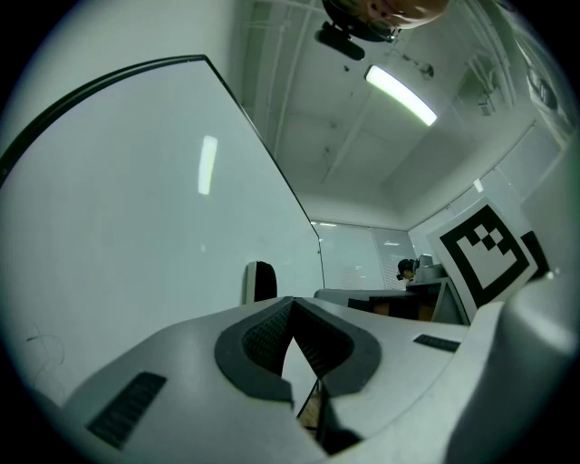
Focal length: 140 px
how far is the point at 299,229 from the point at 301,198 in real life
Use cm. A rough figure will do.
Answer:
They're about 191 cm apart.
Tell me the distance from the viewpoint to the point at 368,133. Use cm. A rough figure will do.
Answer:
Depth: 199 cm.
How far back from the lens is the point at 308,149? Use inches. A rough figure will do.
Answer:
It's about 93 in away.
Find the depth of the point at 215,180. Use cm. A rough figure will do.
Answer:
That's 20 cm.
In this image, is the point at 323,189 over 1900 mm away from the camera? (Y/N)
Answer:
Y.
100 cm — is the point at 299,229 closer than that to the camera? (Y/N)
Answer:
Y.
